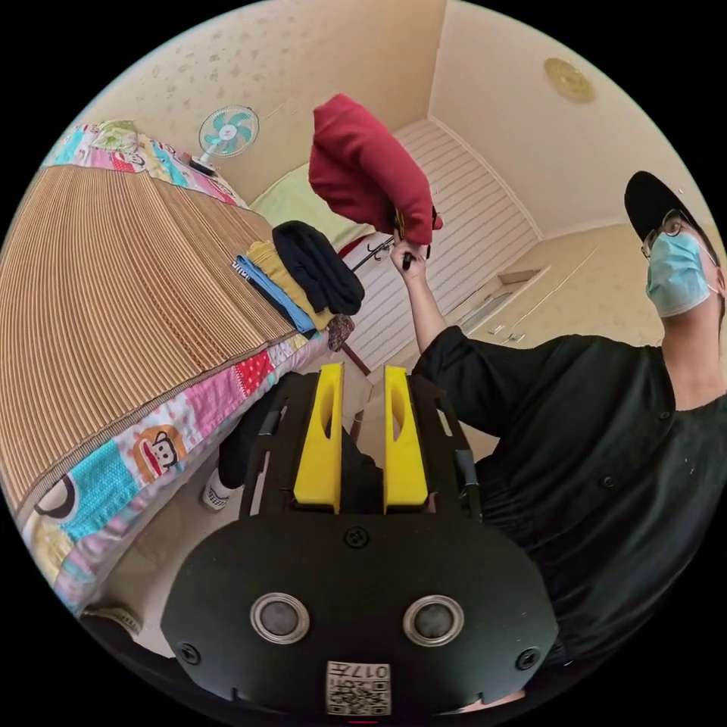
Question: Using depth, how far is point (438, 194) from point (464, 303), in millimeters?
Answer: About 1549mm.

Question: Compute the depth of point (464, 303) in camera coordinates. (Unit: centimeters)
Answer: About 266.9cm.

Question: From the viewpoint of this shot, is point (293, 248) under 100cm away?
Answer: Yes.

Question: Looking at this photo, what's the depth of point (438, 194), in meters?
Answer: About 2.141m.

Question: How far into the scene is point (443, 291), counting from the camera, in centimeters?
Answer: About 264.3cm.

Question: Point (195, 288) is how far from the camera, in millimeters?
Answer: About 349mm.

